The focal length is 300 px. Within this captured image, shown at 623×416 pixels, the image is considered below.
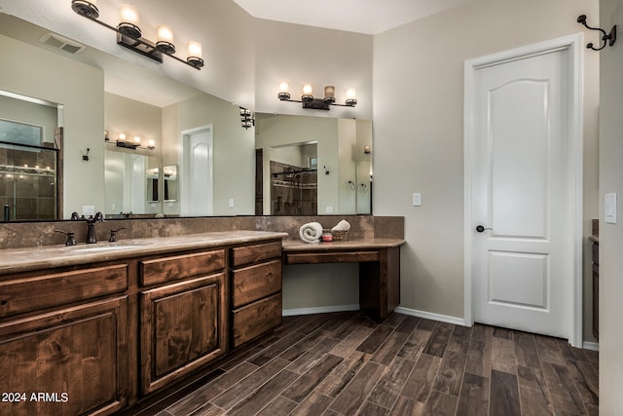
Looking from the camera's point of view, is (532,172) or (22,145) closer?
(22,145)

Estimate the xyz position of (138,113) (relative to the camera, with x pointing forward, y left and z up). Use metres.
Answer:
(2.16, 1.24, 0.68)

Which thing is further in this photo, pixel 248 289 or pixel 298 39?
pixel 298 39

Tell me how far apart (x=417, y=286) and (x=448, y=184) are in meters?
1.03

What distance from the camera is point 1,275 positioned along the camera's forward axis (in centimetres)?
109

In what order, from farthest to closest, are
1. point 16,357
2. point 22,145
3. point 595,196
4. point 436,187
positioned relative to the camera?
point 436,187, point 595,196, point 22,145, point 16,357

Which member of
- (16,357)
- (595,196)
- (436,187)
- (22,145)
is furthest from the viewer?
(436,187)

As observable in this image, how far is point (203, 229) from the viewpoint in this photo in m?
2.52

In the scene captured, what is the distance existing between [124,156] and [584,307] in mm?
3518

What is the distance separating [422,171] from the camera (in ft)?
9.48

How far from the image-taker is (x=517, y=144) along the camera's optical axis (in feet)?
8.33

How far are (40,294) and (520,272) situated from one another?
10.3ft

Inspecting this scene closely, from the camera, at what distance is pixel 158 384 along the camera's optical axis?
1.58 m

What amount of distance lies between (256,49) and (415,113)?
5.51 feet

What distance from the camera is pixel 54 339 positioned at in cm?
121

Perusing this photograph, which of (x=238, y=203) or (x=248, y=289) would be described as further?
(x=238, y=203)

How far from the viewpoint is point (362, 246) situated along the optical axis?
2.63m

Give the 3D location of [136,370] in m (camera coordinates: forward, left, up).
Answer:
(1.50, 0.87, -0.81)

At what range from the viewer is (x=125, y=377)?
145cm

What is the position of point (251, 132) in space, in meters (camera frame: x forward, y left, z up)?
(2.91, 0.58, 0.74)

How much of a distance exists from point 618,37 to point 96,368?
2484 mm

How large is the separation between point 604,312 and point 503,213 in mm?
1521

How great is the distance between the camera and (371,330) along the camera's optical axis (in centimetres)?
260
